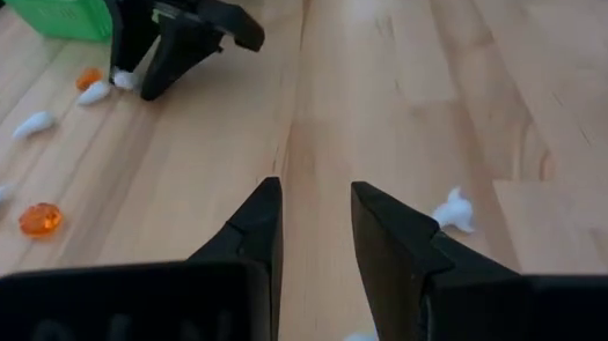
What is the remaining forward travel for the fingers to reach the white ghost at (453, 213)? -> 10.0 centimeters.
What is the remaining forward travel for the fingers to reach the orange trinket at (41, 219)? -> 11.5 centimeters.
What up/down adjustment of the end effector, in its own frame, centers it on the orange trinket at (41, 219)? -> Down by 8.0 centimeters.
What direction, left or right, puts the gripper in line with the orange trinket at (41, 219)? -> Left.
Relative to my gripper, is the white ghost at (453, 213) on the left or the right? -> Right.
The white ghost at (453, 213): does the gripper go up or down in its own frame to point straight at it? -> Down.
